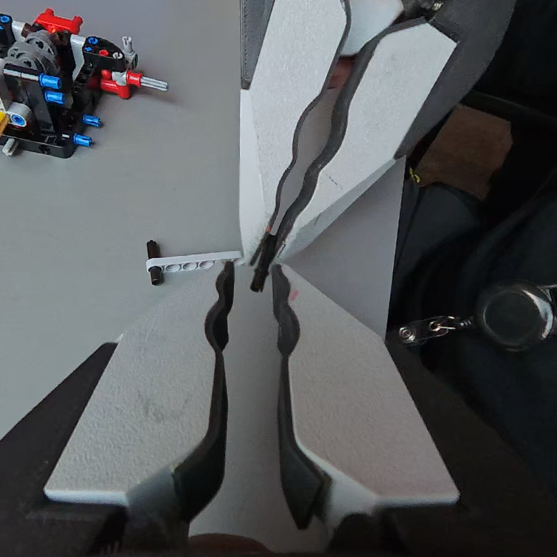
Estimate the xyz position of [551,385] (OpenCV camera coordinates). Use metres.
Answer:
(0.119, 0.049, 0.184)

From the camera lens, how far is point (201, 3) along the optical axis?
325 mm

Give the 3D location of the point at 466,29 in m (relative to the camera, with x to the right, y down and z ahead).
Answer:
(0.062, -0.082, 0.146)

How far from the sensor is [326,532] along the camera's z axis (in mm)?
147

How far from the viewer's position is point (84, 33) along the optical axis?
10.88 inches

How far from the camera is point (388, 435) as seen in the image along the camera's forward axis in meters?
0.073

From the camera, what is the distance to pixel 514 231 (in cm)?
25.6

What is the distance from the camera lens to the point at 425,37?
0.477 feet

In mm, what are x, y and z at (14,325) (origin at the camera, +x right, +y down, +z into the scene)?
(-111, 21, 162)

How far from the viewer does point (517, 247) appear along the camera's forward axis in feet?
0.792

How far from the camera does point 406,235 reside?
37.4 centimetres

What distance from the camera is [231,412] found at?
16.3cm
